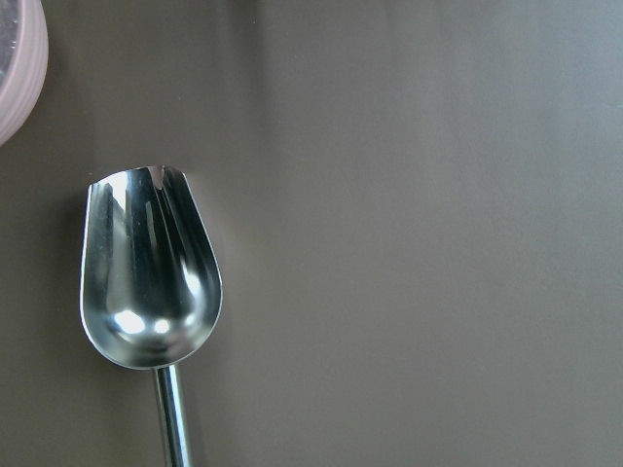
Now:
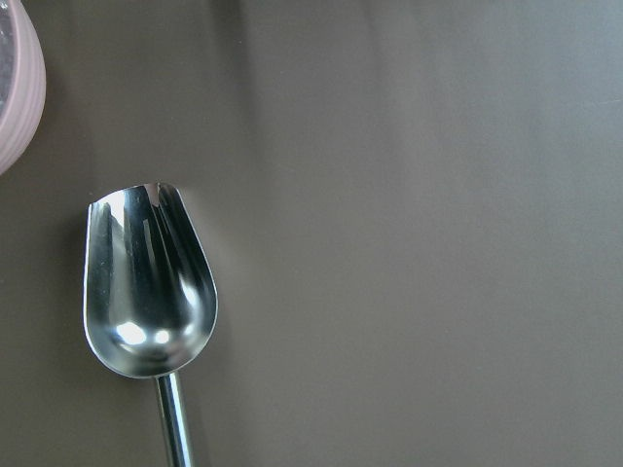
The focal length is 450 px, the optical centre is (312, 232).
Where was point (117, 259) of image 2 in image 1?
[117, 243]
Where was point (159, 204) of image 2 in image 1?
[162, 188]
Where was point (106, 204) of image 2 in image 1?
[107, 185]
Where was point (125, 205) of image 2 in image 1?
[127, 188]
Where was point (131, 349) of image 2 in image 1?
[130, 339]
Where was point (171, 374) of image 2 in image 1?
[171, 365]
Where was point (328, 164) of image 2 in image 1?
[340, 155]
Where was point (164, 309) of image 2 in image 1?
[164, 298]
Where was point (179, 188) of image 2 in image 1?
[185, 172]
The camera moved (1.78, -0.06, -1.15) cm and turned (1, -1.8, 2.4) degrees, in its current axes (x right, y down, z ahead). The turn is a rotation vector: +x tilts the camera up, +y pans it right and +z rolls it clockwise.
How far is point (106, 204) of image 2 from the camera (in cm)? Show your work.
Same point in image 1: (107, 185)
Lens distortion: small
With the camera's turn undone = (107, 185) rotated by (-1, 1.8, -2.4) degrees = (123, 202)
Parallax in x = 123 - 106 = 17 px
Pixels from centre = 123 - 312 = -189 px
Depth = (focal length * move right - pixels from centre * move ahead) / parallax = (450 * 1.78 - (-189) * (-1.15)) / 17 = (801 - 217.35) / 17 = 583.65 / 17 = 34.3 cm
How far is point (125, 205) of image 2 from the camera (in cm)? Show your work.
Same point in image 1: (127, 188)
Lens distortion: small
With the camera's turn undone = (127, 188) rotated by (-1, 1.8, -2.4) degrees = (142, 204)
Parallax in x = 142 - 125 = 17 px
Pixels from centre = 142 - 312 = -170 px
Depth = (focal length * move right - pixels from centre * move ahead) / parallax = (450 * 1.78 - (-170) * (-1.15)) / 17 = (801 - 195.5) / 17 = 605.5 / 17 = 35.6 cm
